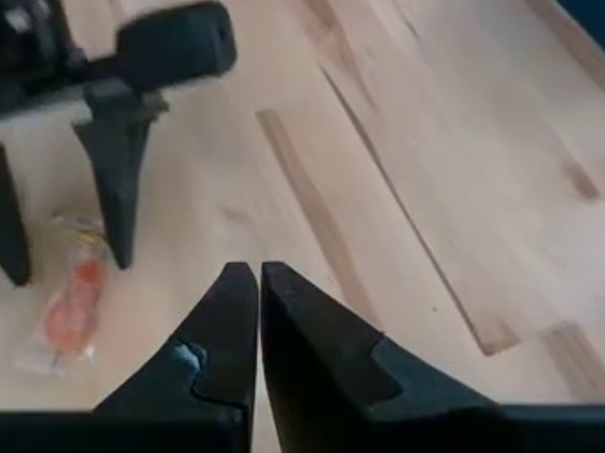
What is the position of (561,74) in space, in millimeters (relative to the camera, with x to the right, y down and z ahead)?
(132, -79, 319)

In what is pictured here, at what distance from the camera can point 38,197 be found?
28.8 centimetres

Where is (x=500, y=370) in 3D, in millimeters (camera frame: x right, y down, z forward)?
(83, 61, 266)

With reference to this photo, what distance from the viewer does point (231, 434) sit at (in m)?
0.035

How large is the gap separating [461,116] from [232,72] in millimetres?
122

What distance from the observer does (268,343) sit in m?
0.095

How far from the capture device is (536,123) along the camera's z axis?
30.8 centimetres

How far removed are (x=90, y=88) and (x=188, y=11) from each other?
5.0cm

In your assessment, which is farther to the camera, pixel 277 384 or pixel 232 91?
pixel 232 91

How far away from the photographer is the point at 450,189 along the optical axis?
0.294m

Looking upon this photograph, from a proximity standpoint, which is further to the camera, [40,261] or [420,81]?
[420,81]

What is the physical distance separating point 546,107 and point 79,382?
26.5cm

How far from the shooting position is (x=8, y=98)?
0.727 feet

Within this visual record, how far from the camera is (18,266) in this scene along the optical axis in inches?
10.14

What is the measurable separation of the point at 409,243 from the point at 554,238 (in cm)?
6.5

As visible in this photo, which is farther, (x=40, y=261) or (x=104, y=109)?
(x=40, y=261)

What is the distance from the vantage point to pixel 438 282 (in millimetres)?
278
